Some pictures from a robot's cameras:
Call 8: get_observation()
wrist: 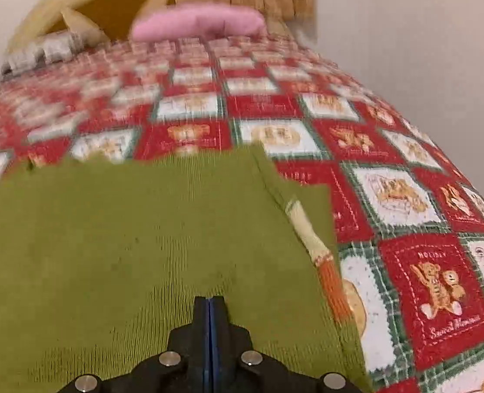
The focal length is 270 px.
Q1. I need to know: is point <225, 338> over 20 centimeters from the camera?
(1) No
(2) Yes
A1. 1

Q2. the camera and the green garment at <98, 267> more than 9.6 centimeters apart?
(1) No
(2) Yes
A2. 2

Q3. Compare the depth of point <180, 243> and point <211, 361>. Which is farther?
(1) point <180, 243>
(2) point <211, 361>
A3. 1

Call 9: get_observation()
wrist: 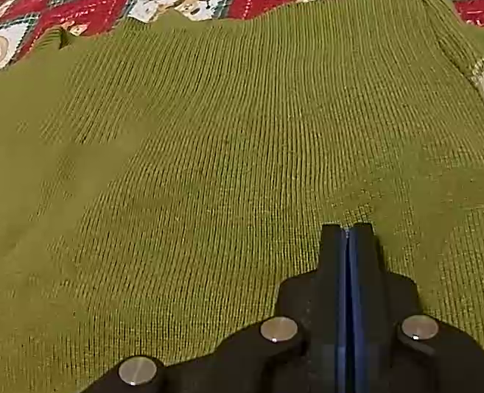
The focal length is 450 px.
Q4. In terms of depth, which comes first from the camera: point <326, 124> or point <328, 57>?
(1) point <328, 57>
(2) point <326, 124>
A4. 2

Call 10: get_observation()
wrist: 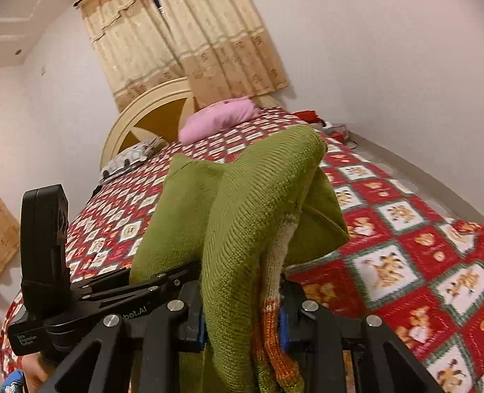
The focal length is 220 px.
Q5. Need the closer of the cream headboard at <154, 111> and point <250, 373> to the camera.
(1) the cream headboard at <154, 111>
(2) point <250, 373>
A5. 2

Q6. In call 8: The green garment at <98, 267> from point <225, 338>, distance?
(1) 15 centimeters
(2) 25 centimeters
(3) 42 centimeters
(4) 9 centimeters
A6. 4

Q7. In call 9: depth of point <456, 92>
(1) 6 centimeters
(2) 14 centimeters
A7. 2

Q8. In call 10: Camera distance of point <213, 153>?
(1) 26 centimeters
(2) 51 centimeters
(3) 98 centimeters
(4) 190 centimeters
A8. 3

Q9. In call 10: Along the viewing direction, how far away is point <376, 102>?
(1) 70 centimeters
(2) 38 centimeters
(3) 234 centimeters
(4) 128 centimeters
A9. 4

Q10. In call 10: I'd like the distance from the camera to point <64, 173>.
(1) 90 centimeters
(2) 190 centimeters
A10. 2

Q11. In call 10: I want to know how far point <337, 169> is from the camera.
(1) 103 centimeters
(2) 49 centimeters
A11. 2

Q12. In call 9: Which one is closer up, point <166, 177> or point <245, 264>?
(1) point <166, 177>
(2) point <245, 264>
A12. 2

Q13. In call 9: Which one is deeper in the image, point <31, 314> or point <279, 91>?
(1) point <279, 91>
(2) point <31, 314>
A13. 1

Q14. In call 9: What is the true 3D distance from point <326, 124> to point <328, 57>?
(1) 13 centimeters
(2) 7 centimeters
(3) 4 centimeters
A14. 3

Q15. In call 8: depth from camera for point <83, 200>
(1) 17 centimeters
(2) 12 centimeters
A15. 1

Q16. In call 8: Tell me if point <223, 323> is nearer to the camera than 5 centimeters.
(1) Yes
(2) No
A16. 2

